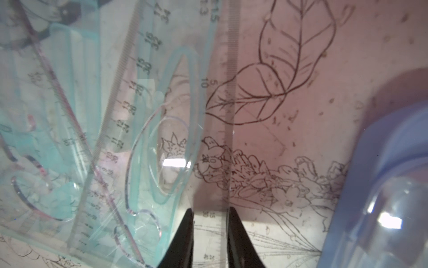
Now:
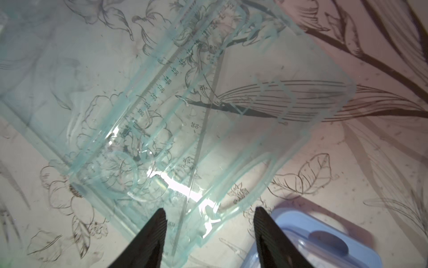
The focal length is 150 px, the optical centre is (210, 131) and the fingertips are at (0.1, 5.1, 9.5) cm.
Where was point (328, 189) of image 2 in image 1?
[339, 51]
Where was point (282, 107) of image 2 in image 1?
out of view
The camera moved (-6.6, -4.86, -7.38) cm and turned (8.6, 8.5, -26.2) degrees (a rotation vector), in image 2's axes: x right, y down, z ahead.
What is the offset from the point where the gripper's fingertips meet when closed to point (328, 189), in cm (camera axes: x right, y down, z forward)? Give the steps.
Same point in image 1: (339, 51)
Lens distortion: small, but non-square pixels can throw off triangulation
Estimated depth ~ 14.7 cm
Right of the camera ~ 11.6 cm
Down from the camera ~ 5.3 cm
Offset = (right, down, depth) - fingertips = (11.6, 5.3, 14.7) - (0.1, 5.1, 9.5) = (11.5, 0.2, 5.2) cm
Between the fingers? no
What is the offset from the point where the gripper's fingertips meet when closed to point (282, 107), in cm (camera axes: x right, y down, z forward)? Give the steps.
Same point in image 1: out of view, so can't triangulate
Estimated depth ~ 14.2 cm
Right of the camera ~ 6.9 cm
Down from the camera ~ -2.1 cm
Offset = (right, down, depth) - fingertips = (6.9, -2.1, 14.2) - (0.1, 5.1, 9.5) = (6.8, -7.2, 4.7) cm
Between the fingers? no
